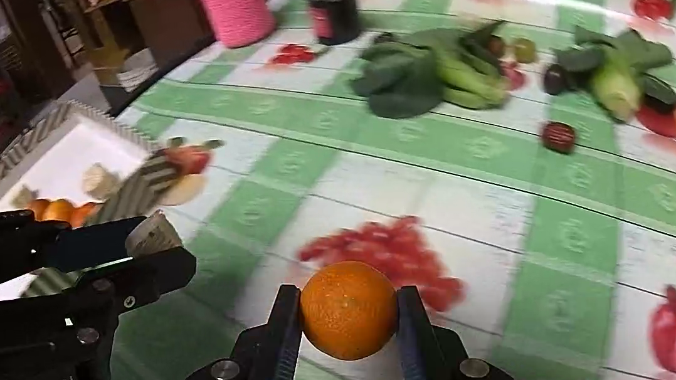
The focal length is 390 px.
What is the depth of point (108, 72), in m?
1.901
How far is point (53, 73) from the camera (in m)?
2.774
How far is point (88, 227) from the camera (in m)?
0.143
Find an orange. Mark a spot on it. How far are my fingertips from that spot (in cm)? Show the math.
Where the fingertips would meet: at (348, 303), depth ~ 12.9 cm
Orange: at (347, 301), depth ~ 10.6 cm
Ahead = object depth - fingertip depth = 10.6 - 12.9 = -2.3 cm
Right of the fingertips ~ -0.1 cm
Down from the fingertips ~ -0.7 cm
Straight-line distance = sqrt(ahead**2 + right**2 + down**2) = sqrt((-2.3)**2 + (-0.1)**2 + (-0.7)**2) = 2.4 cm
